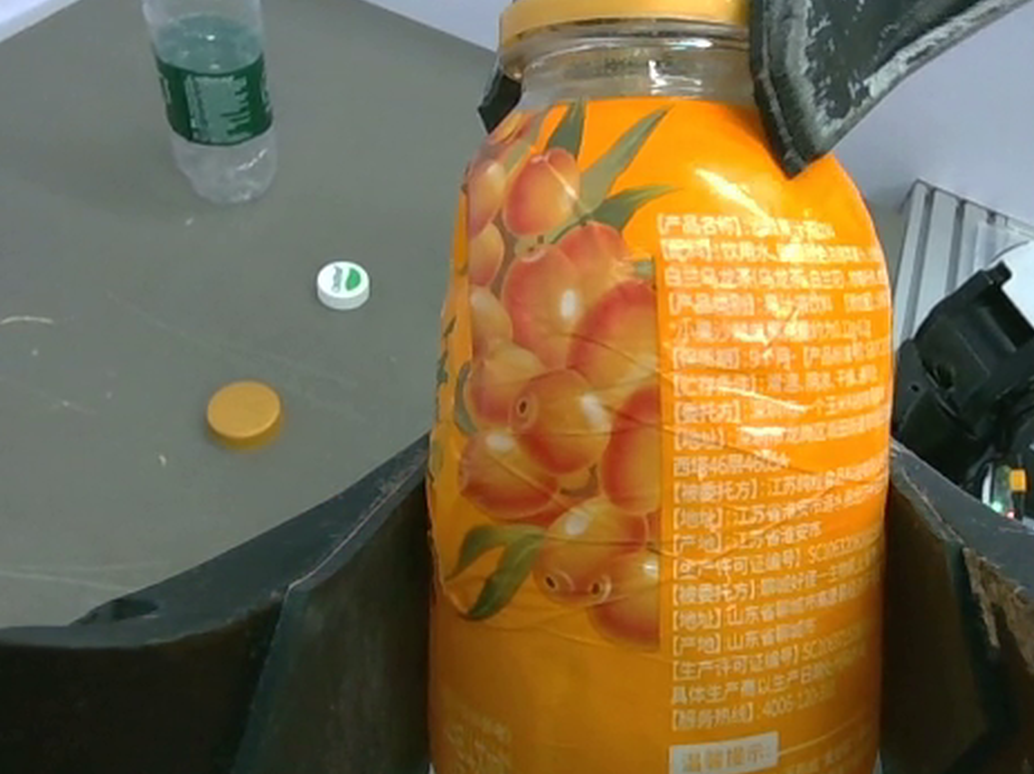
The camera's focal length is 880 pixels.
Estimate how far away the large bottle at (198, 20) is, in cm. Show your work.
True size ≈ 6.1 cm
Opposite edges: (150, 30), (257, 8)
Apparent size = sqrt((257 - 150)^2 + (30 - 8)^2) = 109 px
Distance from the camera = focal length * true size / apparent size = 880 * 6.1 / 109 = 49.2 cm
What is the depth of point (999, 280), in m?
0.485
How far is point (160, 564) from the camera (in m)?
0.434
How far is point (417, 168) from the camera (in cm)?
67.1
